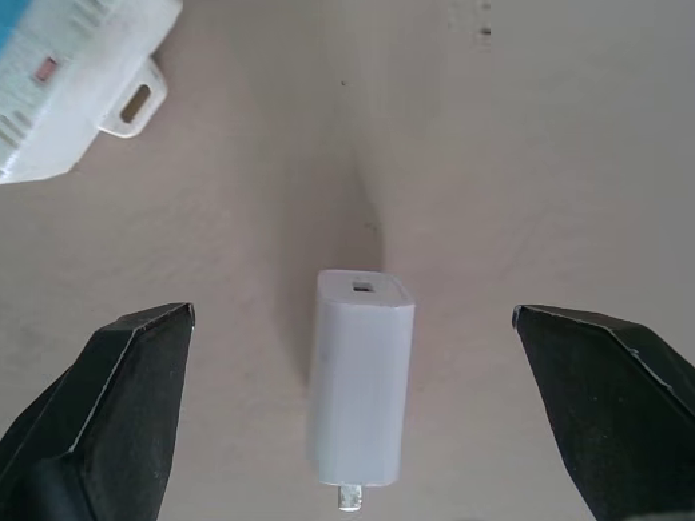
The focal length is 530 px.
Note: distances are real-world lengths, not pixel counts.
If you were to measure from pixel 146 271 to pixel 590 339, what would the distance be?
12.5cm

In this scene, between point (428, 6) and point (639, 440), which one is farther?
point (428, 6)

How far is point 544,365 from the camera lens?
3.88 inches

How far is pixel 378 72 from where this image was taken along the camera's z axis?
15.4 cm

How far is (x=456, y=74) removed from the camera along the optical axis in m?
0.157

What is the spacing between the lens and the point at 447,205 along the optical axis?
0.165 meters

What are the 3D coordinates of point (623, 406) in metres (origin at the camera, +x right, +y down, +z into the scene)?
(0.039, 0.021, 0.076)

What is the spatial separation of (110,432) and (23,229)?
0.379 feet

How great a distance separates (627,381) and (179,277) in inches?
4.94

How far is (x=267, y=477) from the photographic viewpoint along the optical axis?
177 mm

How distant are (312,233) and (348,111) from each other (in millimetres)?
38

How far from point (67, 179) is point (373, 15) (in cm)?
10.1

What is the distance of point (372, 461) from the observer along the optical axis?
13.8 cm

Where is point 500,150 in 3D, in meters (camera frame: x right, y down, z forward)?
(0.046, -0.033, 0.163)

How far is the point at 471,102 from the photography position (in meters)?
0.159

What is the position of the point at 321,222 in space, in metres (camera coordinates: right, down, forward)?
(-0.008, -0.012, 0.162)

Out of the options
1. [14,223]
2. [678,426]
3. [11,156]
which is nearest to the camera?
[678,426]

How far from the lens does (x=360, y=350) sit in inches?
5.22

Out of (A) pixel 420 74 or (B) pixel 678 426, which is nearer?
(B) pixel 678 426

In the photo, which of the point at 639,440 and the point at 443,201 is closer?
the point at 639,440

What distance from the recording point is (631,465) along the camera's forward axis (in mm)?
74

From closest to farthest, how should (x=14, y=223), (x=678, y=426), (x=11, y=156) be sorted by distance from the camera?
(x=678, y=426) → (x=11, y=156) → (x=14, y=223)
